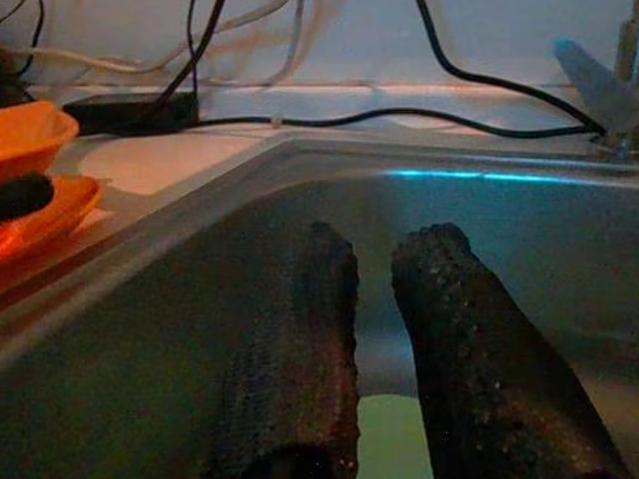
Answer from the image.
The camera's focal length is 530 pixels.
The estimated depth of the spot at x=629, y=84 from the camera is 31.1 centimetres.
The estimated depth of the spot at x=303, y=142 from the camera is 43.0 centimetres.
The estimated depth of the spot at x=382, y=210 from the camera is 38.1 centimetres.
